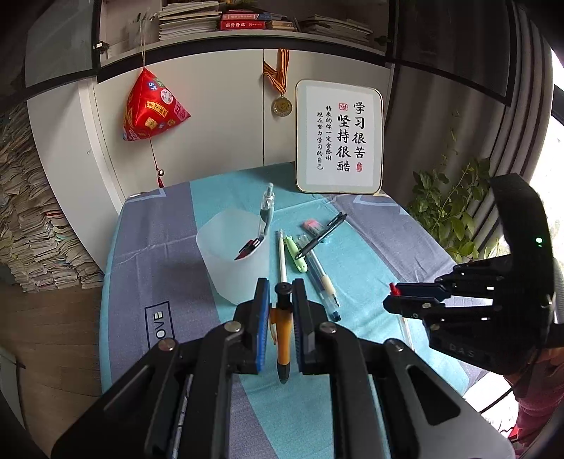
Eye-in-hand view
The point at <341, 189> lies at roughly four hundred thirty-six millimetres from the camera.
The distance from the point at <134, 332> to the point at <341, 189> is four hundred forty-two millimetres.
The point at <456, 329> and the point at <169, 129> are six hundred eighty-eight millimetres apart.
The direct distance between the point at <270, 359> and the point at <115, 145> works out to seven hundred millimetres.
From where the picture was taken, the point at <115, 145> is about four hundred eighty millimetres away.
